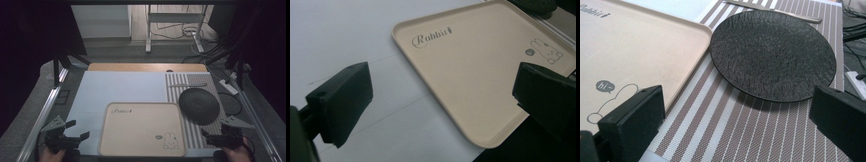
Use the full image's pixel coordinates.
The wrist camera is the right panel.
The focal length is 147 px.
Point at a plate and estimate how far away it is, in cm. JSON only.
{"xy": [772, 53], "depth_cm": 26.0}
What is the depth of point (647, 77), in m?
0.236
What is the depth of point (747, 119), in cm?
20.6
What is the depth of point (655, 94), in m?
0.077
